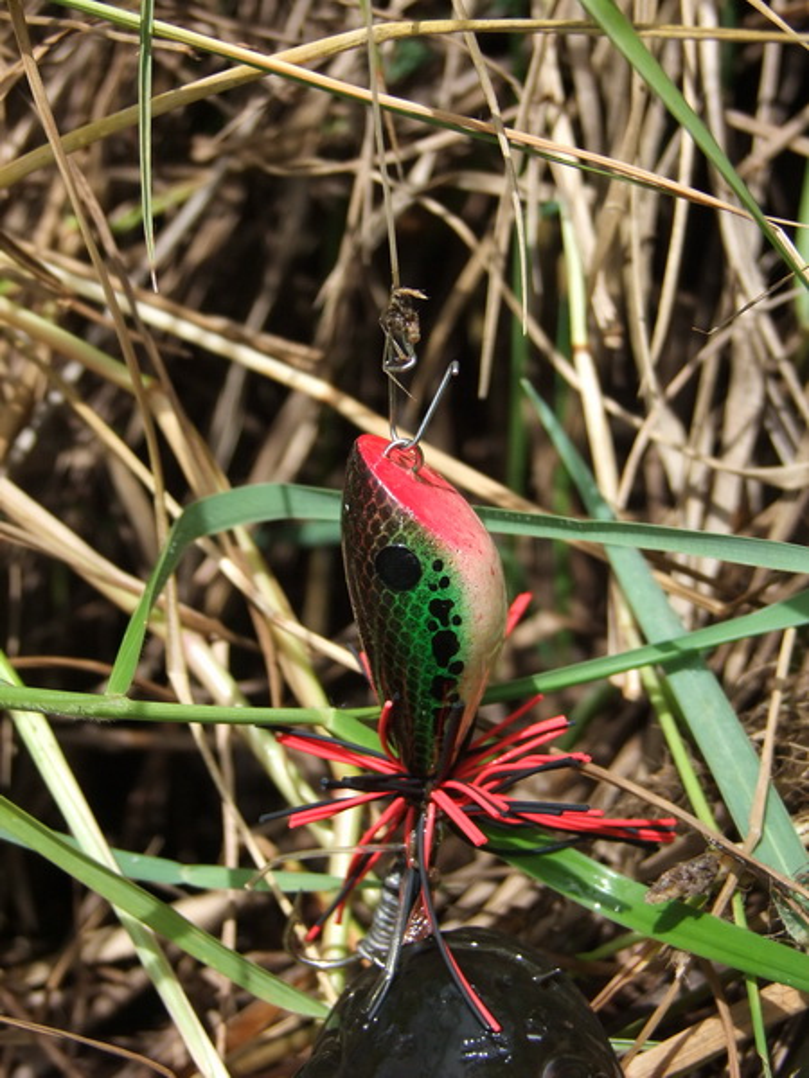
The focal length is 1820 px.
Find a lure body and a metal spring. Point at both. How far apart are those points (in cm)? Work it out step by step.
Lure body: at (419, 600), depth ~ 21.6 cm
Metal spring: at (383, 918), depth ~ 23.3 cm
Gap across the image ~ 4.1 cm
Depth gap = 23.3 - 21.6 = 1.7 cm
Straight-line distance = sqrt(gap across the image**2 + depth gap**2) = sqrt(4.1**2 + 1.7**2) = 4.4 cm
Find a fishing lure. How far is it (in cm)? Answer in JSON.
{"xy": [432, 685], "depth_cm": 22.0}
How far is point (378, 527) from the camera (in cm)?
21.6
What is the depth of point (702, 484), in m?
0.288
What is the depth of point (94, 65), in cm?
31.1
